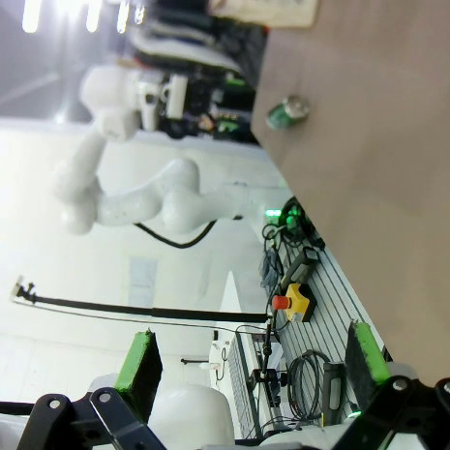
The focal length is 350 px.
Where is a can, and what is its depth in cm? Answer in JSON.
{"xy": [285, 112], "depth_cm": 69.6}
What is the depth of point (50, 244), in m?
1.95
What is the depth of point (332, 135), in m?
0.57
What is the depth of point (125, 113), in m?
0.72
